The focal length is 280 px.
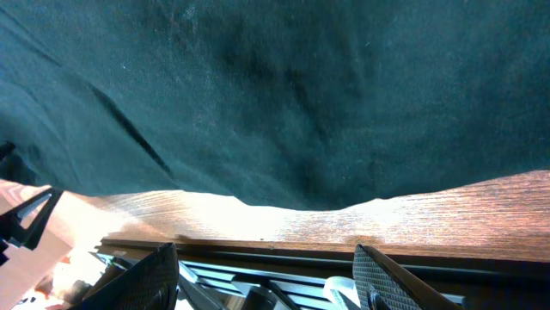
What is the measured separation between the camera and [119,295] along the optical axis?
59 mm

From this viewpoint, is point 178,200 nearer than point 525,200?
No

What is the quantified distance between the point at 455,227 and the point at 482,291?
2.9 centimetres

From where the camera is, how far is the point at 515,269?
11.5cm

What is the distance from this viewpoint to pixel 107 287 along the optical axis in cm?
6.2

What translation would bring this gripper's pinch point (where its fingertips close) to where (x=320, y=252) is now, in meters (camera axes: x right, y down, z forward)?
(0.032, 0.029, 0.086)

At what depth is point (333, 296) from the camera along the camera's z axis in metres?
0.167

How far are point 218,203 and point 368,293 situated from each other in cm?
13.2

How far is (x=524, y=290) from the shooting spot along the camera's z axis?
112mm

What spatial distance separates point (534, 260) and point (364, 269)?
0.083m

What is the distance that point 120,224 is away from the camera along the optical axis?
0.359 m

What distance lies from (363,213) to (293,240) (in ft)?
0.215

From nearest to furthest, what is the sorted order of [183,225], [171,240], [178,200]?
[178,200], [183,225], [171,240]

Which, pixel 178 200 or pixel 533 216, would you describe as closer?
pixel 533 216

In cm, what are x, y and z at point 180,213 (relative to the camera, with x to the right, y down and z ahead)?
(-7.9, 5.2, 24.1)

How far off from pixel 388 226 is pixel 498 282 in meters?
0.048

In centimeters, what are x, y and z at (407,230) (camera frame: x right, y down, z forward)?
(6.5, 3.6, 13.2)

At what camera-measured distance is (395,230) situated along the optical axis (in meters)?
0.136

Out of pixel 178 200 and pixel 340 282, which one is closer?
pixel 340 282

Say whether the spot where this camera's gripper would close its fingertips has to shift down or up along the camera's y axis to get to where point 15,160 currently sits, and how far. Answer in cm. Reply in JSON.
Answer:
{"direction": "up", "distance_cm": 2.8}

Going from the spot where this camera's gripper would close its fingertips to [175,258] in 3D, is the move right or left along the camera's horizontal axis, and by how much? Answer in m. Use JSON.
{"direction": "left", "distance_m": 0.031}

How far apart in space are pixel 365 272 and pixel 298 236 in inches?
3.87

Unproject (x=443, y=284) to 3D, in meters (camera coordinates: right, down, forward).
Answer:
(0.081, 0.062, 0.131)

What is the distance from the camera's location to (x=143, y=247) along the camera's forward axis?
13.96 inches

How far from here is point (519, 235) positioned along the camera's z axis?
0.108 meters

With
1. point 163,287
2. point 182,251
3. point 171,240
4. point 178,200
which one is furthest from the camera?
point 171,240

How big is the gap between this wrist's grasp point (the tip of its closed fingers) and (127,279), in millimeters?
45
